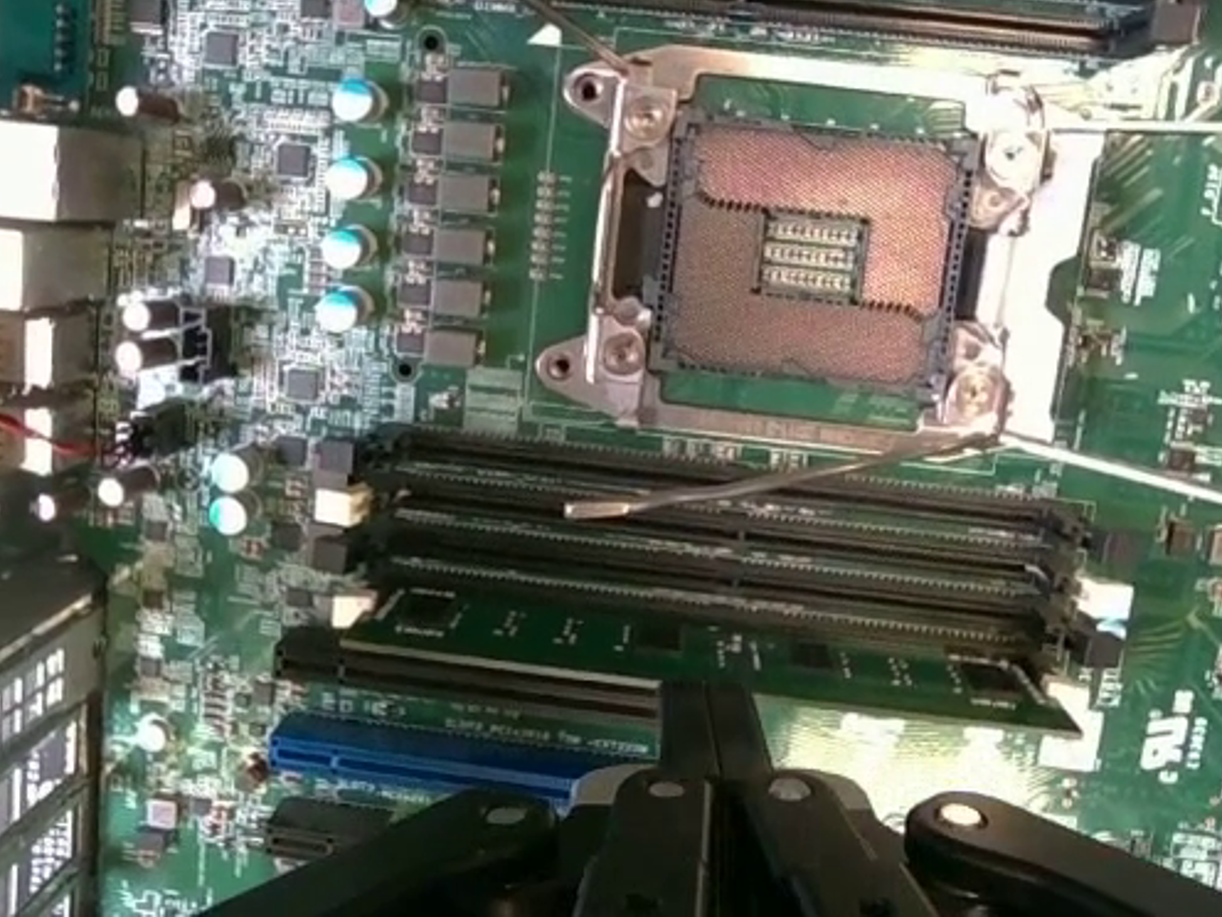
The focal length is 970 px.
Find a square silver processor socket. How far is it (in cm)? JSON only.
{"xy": [801, 252], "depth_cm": 19.4}
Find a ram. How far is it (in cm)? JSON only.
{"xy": [673, 629], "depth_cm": 19.7}
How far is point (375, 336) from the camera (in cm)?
20.3
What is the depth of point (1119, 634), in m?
0.186
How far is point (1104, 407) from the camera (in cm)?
19.5
